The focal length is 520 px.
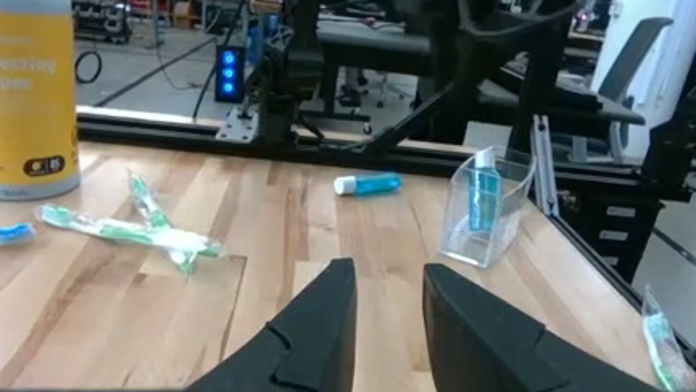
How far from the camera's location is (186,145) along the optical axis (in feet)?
2.099

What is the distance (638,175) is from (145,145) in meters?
0.727

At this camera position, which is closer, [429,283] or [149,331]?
[429,283]

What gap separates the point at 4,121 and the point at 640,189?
2.690ft

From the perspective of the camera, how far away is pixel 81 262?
37.9 centimetres

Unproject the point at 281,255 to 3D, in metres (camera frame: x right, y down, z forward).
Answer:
(-0.052, 0.046, 0.407)

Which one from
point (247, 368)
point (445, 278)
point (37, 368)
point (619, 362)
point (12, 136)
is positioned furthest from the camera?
point (12, 136)

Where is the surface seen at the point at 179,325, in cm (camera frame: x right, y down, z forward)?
(-10.7, 8.2, 33.1)

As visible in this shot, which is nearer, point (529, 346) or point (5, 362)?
point (529, 346)

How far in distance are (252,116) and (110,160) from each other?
0.215 metres

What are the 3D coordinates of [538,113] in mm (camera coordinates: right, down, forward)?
(279, -120, 765)

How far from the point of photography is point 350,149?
687 mm

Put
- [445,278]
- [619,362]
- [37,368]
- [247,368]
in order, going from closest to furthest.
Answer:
1. [247,368]
2. [445,278]
3. [37,368]
4. [619,362]

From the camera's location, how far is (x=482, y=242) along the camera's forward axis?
479 mm

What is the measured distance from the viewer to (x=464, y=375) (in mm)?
80

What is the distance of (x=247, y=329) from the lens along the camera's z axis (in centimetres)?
33.3

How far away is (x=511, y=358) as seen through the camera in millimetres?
66

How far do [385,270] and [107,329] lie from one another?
0.644 feet

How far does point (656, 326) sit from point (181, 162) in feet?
1.503

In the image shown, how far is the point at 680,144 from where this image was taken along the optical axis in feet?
2.559

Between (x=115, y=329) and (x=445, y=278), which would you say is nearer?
(x=445, y=278)

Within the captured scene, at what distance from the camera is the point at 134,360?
0.304 metres
